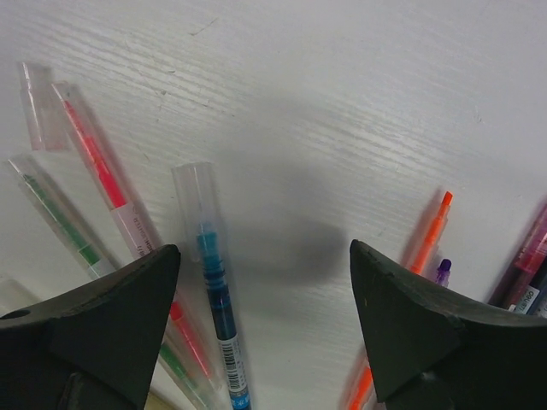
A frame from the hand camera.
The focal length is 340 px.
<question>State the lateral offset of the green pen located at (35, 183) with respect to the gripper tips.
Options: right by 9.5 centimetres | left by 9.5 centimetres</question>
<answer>left by 9.5 centimetres</answer>
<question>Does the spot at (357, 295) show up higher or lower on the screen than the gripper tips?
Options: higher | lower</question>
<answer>lower</answer>
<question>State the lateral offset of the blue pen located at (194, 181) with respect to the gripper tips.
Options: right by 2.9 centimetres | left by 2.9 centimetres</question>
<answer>left by 2.9 centimetres</answer>
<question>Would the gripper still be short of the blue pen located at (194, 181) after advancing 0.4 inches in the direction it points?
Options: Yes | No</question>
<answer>Yes</answer>
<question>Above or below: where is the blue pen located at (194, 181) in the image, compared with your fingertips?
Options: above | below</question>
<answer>above</answer>
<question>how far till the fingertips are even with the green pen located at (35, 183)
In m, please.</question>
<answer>0.016 metres</answer>
